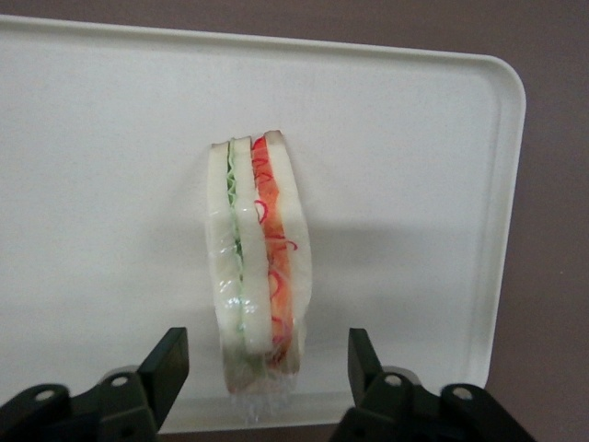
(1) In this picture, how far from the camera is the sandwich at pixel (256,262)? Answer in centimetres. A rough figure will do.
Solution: about 17 centimetres
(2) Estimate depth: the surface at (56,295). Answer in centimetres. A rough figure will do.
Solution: about 23 centimetres
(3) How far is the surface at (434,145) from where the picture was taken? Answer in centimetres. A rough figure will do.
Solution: about 25 centimetres
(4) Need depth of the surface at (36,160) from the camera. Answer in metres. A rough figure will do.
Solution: about 0.22 metres
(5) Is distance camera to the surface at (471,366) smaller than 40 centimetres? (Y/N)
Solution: Y
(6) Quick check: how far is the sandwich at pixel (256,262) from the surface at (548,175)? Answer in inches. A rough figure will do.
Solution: about 9 inches
